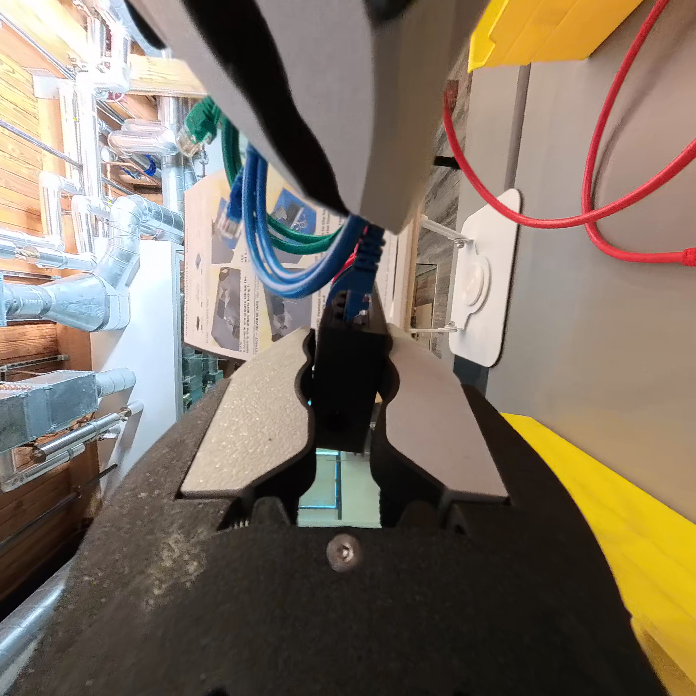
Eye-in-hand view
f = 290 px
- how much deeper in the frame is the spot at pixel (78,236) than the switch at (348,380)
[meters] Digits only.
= 2.071
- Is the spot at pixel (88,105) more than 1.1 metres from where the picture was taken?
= yes
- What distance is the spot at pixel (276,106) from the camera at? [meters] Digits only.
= 0.071
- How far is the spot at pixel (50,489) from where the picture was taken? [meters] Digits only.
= 2.640
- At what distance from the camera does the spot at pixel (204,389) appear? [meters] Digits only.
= 4.234
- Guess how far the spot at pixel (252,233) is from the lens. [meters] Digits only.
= 0.138
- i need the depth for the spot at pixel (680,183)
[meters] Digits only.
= 0.184
